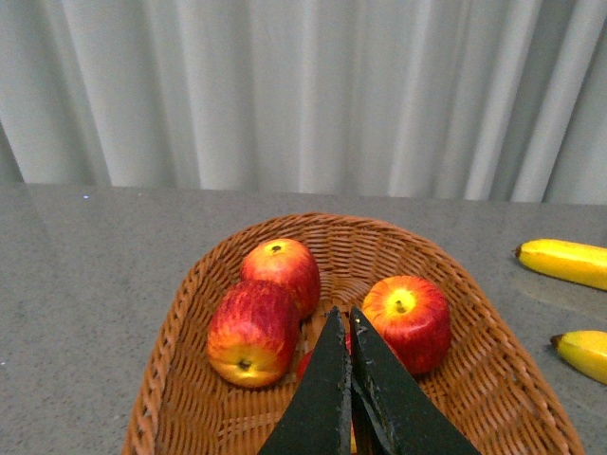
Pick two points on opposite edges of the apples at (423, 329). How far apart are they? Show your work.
Physical size ≈ 6.9 cm
Endpoints: (384, 279), (445, 357)
Size in pixels = √((445 - 384)² + (357 - 279)²) = 99 px
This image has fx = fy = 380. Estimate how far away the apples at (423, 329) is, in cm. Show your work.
Distance = focal length · physical size / size in pixels = 380 · 6.9 / 99 = 26.5 cm
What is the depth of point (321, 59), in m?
0.500
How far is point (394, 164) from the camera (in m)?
0.574
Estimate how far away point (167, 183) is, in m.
0.644
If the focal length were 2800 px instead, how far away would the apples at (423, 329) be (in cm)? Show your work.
Distance = focal length · physical size / size in pixels = 2800 · 6.9 / 99 = 195.2 cm
